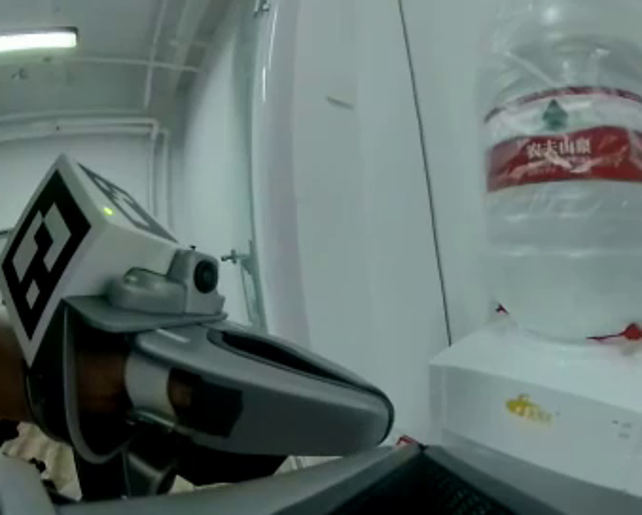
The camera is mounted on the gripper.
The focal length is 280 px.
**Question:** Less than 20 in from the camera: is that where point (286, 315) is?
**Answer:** No

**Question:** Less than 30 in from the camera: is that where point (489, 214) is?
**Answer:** Yes

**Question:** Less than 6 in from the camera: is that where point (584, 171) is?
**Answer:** No

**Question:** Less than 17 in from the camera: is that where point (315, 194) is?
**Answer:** No

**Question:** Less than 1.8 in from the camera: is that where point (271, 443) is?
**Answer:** No

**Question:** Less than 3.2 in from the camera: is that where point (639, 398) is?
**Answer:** No

